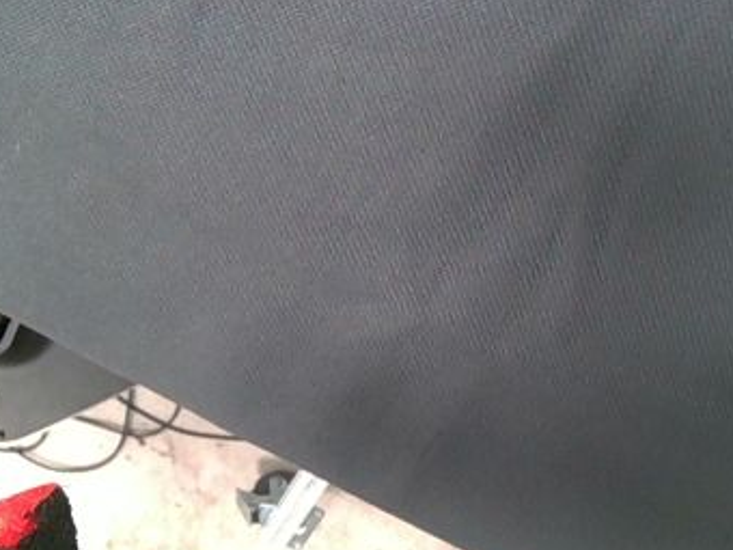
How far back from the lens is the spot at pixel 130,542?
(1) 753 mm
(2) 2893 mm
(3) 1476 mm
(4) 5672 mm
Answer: (3)
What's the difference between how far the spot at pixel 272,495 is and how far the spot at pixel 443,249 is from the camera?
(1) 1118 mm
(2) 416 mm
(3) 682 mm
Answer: (1)
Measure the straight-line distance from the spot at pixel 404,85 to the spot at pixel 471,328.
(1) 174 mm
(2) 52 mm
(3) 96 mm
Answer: (2)
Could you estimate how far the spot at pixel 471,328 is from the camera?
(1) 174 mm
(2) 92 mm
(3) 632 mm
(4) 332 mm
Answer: (1)
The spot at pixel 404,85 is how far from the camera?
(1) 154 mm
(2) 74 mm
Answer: (1)
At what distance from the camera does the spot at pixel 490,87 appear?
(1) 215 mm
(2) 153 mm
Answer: (2)
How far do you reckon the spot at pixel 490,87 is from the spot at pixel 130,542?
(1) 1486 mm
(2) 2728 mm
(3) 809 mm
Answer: (1)
